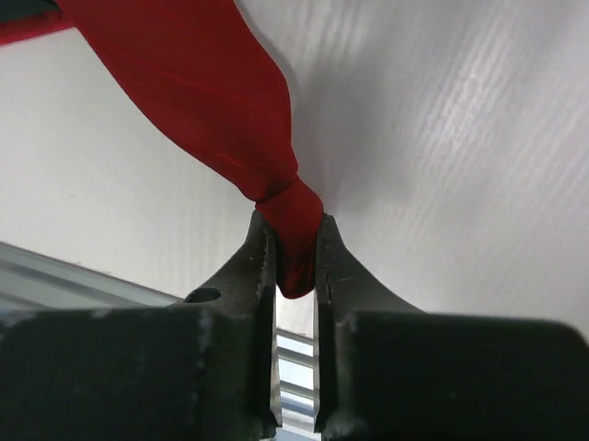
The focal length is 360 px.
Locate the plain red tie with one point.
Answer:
[184,92]

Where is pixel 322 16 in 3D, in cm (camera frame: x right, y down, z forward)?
(0.9, -8.0, 14.0)

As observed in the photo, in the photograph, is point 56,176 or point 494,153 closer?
point 494,153

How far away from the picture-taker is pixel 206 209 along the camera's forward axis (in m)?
0.180

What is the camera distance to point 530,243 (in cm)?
16.1

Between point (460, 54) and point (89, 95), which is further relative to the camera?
point (89, 95)

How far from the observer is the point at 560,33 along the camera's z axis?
0.426ft

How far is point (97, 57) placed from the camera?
6.24 inches

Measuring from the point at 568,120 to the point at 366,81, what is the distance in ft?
0.270

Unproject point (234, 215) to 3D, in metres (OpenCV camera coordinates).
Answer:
(-0.033, -0.001, 0.179)

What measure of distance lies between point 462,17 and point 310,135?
7.3 cm

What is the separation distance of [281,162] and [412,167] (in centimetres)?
5.9

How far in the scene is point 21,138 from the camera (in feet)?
0.587

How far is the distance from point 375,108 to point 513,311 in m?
0.124

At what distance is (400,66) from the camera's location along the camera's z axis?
142 mm

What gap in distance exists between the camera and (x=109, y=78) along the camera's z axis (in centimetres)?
16.1

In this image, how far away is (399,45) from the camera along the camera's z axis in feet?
0.458
